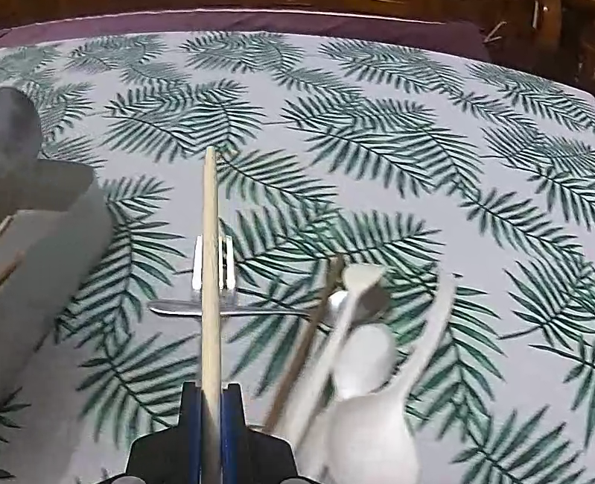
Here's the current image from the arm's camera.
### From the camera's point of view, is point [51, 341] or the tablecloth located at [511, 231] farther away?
The tablecloth located at [511, 231]

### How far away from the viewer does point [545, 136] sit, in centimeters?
About 45.5 centimeters

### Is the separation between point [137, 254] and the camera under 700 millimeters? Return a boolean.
True

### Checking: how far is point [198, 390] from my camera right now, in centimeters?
About 11.2 centimeters

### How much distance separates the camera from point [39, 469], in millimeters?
About 188 millimeters

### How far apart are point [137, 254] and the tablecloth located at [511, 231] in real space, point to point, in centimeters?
About 28.3 centimeters

